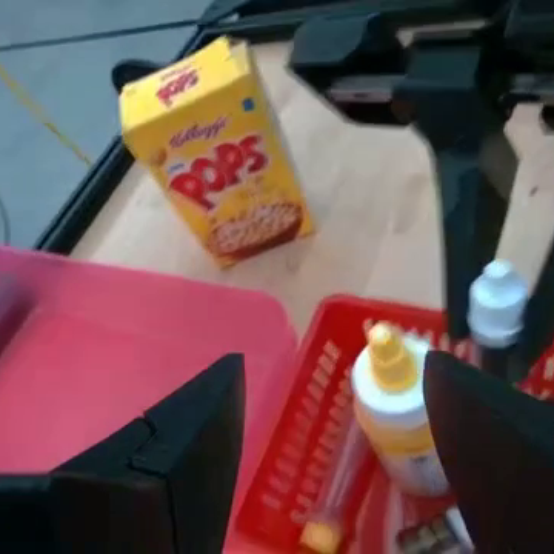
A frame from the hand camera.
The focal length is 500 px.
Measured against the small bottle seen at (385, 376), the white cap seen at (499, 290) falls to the right in the image.
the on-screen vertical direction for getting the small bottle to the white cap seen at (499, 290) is up
